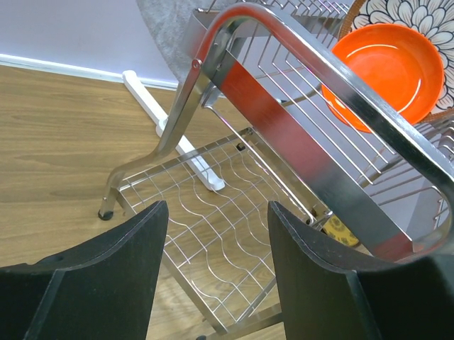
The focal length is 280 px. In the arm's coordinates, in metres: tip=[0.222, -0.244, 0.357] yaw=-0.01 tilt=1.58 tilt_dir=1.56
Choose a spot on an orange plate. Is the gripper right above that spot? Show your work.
Orange plate: pixel (396, 60)
Spot straight below the gripper: (115, 330)
Gap right in the image ≈ 0.236 m
Gap up in the image ≈ 0.275 m
Image right, in the arm's axes = (cos(yaw), sin(yaw)) = (cos(-0.01), sin(-0.01)) = (1.000, -0.010)
Image up, in the arm's axes = (-sin(yaw), cos(yaw)) = (0.010, 1.000)
Move = gap right × image right + gap up × image up = 0.236 × (1.000, -0.010) + 0.275 × (0.010, 1.000) = (0.239, 0.273) m
New position = tip + move = (0.222, -0.244) + (0.239, 0.273) = (0.461, 0.029) m
Distance to move = √(0.239² + 0.273²) = 0.363 m
Lined up (within 0.02 m)? 0.363 ≥ 0.02, so no
